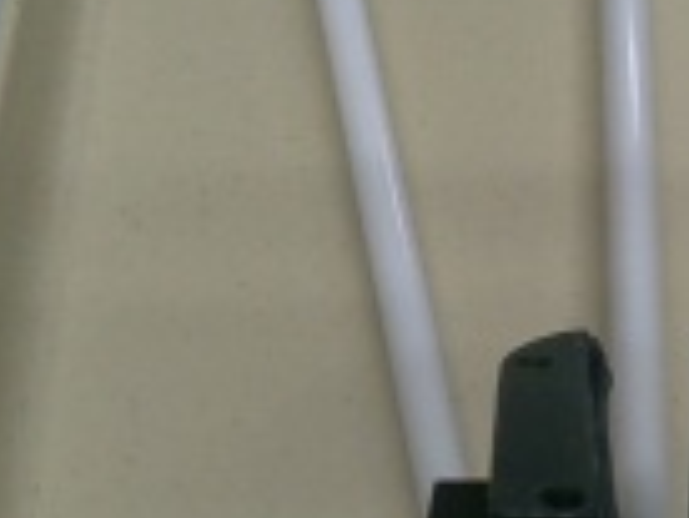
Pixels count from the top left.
Between the spot at (88, 510) and the spot at (661, 213), how much farther out is the latter in centimetres? Just the number.
Answer: 2.6
What's the distance between the spot at (123, 304) and the spot at (686, 123) in centimetres? Just the number.
Answer: 8.5
Of the spot at (555, 389) and the spot at (123, 304), which one is farther from the camera?
Answer: spot at (123, 304)
how far away is the spot at (676, 208) from the camera in this shot
Give it in centimetres. Just the number.
Answer: 15.1
